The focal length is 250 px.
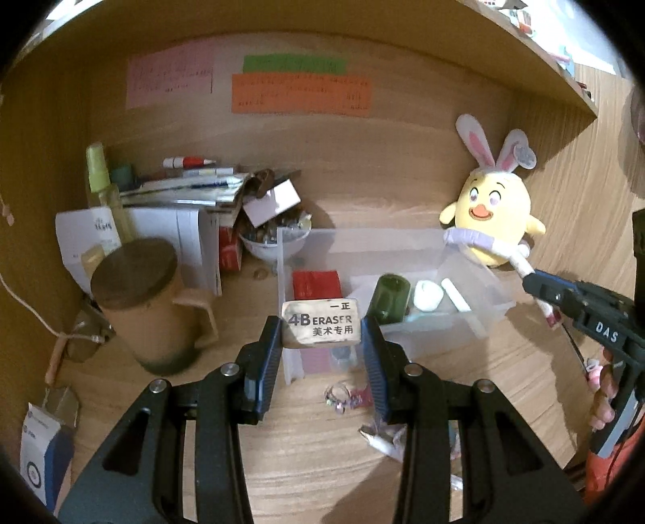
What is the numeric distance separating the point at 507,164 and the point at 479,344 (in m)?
0.325

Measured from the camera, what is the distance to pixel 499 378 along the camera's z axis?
0.215 metres

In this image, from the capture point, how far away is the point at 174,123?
0.918 ft

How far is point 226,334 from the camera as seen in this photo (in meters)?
0.259

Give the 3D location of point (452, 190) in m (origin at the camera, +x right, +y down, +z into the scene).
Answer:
(0.268, -0.143, 0.444)

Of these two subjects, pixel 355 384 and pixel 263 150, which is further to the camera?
pixel 263 150

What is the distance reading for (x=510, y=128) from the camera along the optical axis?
0.349 metres

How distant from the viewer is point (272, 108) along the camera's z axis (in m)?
0.305

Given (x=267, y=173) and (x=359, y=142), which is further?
(x=359, y=142)

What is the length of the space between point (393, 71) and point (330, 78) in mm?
105

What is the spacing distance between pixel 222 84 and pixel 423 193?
1.305 ft

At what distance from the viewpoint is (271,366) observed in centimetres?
8.5

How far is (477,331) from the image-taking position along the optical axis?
0.238 m

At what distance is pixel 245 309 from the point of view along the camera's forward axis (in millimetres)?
293

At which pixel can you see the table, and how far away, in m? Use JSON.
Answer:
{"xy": [323, 464], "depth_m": 0.155}

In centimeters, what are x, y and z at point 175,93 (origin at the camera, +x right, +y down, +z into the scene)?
(-21.5, -24.4, 25.2)

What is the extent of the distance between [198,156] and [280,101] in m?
0.148
